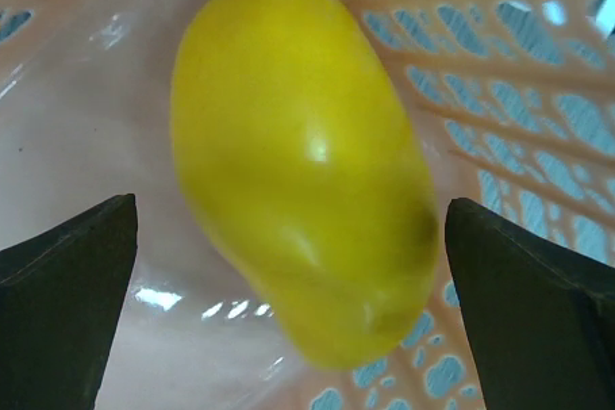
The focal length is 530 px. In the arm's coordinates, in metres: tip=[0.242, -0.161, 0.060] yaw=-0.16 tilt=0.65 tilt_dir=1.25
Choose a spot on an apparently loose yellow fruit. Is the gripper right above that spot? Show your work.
Apparently loose yellow fruit: pixel (293, 140)
Spot straight below the gripper: (289, 209)
Offset right in the picture ≈ -0.001 m
Offset up in the picture ≈ 0.025 m
Picture right, in the arm's axes = (cos(yaw), sin(yaw)) = (cos(-0.16), sin(-0.16)) = (0.987, -0.159)
Picture up, in the arm's axes = (-sin(yaw), cos(yaw)) = (0.159, 0.987)
Move = offset right * picture right + offset up * picture up = -0.001 * (0.987, -0.159) + 0.025 * (0.159, 0.987) = (0.003, 0.025) m
Goal = tip + move = (0.242, -0.161) + (0.003, 0.025) = (0.245, -0.136) m
Distance to move = sqrt(0.003^2 + 0.025^2) = 0.025 m
Lined up (within 0.02 m)? 0.025 >= 0.02, so no
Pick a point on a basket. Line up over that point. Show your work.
Basket: pixel (34, 16)
Spot straight below the gripper: (289, 209)
Offset right in the picture ≈ -0.072 m
Offset up in the picture ≈ 0.053 m
Picture right, in the arm's axes = (cos(yaw), sin(yaw)) = (cos(-0.16), sin(-0.16)) = (0.987, -0.159)
Picture up, in the arm's axes = (-sin(yaw), cos(yaw)) = (0.159, 0.987)
Move = offset right * picture right + offset up * picture up = -0.072 * (0.987, -0.159) + 0.053 * (0.159, 0.987) = (-0.063, 0.064) m
Goal = tip + move = (0.242, -0.161) + (-0.063, 0.064) = (0.179, -0.097) m
Distance to move = sqrt((-0.063)^2 + 0.064^2) = 0.090 m
Lined up before the move (within 0.02 m)? 0.090 >= 0.02, so no
